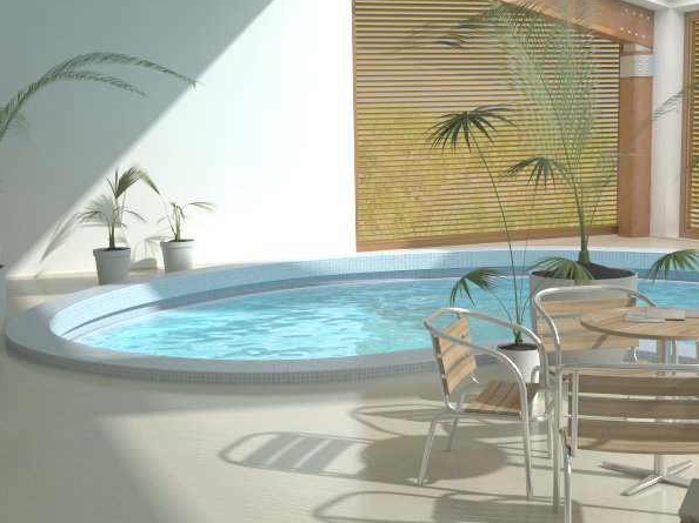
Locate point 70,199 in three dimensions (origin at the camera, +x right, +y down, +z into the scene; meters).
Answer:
(-3.24, -0.72, 11.91)

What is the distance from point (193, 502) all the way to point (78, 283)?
7.21 meters

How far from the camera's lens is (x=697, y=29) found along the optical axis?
47.1 feet

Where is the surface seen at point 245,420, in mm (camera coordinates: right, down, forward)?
(-578, 880, 5740)

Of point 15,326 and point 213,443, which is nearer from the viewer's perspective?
point 213,443

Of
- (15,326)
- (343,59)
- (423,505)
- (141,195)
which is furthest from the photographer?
(343,59)

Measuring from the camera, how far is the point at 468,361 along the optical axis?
4.98 meters

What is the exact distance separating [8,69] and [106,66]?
1.10 metres

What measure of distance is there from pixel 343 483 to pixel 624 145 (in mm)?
11038

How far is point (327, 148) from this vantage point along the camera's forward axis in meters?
13.1

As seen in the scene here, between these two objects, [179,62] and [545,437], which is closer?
[545,437]

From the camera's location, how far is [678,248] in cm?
1335

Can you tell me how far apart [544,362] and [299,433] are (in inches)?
53.3

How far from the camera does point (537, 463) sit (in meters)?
4.94

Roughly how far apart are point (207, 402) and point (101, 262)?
5.37 meters

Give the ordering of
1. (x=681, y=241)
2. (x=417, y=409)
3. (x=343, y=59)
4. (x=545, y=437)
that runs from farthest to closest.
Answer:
(x=681, y=241) > (x=343, y=59) > (x=417, y=409) > (x=545, y=437)

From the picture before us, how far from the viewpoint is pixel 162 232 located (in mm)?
12389

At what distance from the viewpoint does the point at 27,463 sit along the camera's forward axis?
16.4 feet

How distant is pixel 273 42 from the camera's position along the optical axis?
1269 centimetres

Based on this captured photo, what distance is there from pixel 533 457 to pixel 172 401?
2243mm

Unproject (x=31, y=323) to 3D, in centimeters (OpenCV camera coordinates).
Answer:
(-260, 51, 839)

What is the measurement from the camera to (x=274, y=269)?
12.1m

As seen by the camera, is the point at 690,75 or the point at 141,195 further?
the point at 690,75
